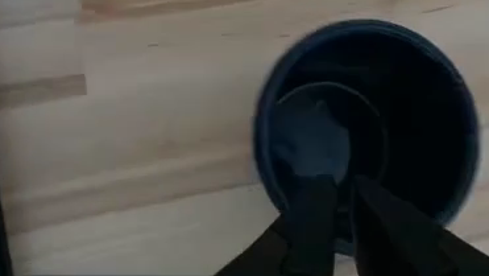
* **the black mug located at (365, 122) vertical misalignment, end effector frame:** down by 35 millimetres
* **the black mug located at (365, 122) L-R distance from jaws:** right by 25 millimetres
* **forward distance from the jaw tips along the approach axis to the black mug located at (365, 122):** 158 millimetres
